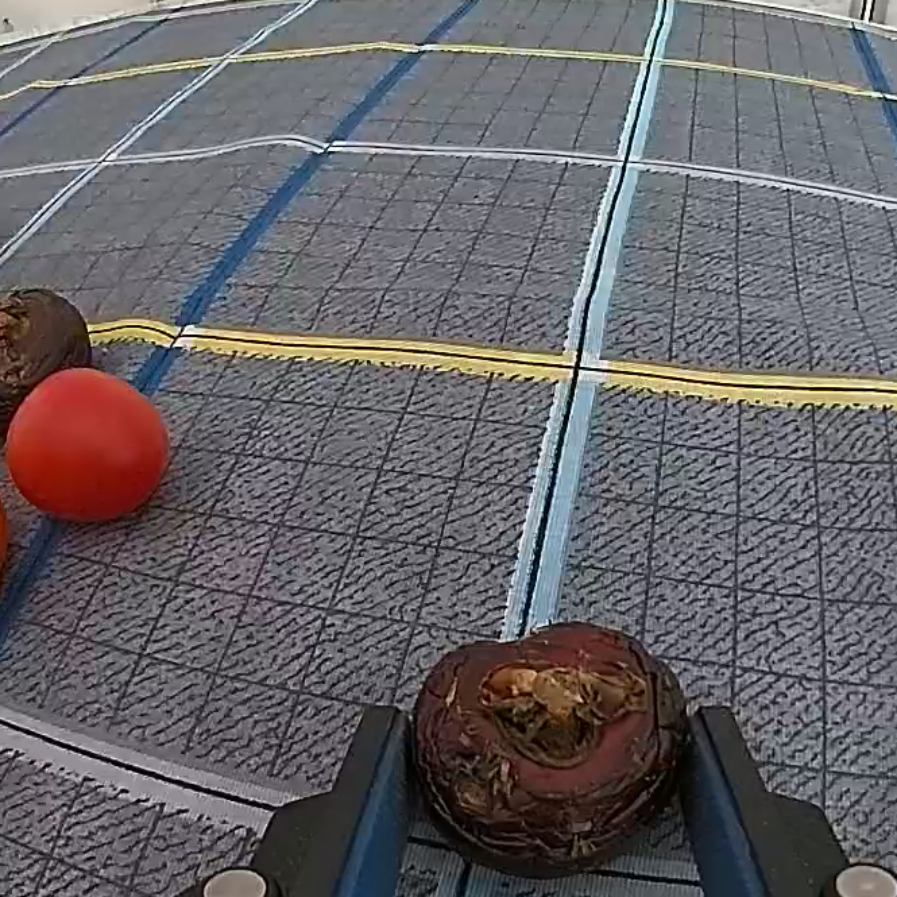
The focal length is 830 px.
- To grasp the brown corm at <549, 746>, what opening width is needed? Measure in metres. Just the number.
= 0.038
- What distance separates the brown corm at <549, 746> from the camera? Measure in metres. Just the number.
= 0.103
